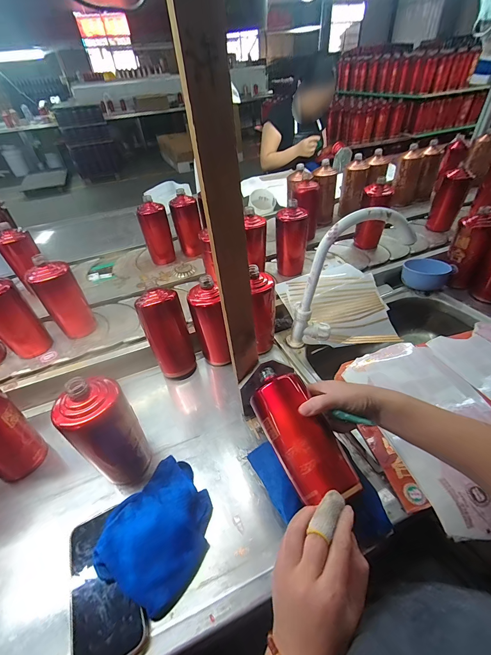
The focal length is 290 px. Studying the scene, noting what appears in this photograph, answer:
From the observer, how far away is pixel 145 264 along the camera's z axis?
3.053 feet

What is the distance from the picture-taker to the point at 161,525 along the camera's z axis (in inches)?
14.47

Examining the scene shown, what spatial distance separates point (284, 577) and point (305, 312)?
0.430 meters

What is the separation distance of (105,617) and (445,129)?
2.277 meters

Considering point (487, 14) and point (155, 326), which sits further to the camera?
point (487, 14)

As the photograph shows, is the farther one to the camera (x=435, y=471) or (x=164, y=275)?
(x=164, y=275)

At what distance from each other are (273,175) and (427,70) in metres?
0.816

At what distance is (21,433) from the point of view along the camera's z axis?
1.506ft

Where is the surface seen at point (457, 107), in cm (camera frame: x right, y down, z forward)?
(105.4, -109.1, 142.9)

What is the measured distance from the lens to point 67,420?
0.355 m

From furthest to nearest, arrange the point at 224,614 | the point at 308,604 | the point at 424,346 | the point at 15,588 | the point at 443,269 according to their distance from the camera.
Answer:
the point at 443,269
the point at 424,346
the point at 15,588
the point at 224,614
the point at 308,604

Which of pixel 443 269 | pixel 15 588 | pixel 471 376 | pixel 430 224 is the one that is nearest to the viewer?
pixel 15 588

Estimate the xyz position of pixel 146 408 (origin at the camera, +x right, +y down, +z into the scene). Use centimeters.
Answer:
(-19.1, 15.6, 55.7)

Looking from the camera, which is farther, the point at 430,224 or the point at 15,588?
the point at 430,224

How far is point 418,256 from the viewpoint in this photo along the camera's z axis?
83.7 cm

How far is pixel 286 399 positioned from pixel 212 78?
1.182ft

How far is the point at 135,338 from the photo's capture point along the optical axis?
0.677m

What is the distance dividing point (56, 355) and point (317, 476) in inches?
24.10

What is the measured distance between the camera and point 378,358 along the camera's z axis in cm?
59.9

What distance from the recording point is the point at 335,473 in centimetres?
35.4

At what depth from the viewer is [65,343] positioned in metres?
0.689

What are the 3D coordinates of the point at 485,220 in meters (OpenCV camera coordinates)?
(0.550, -0.246, 0.659)

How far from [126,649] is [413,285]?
876 mm
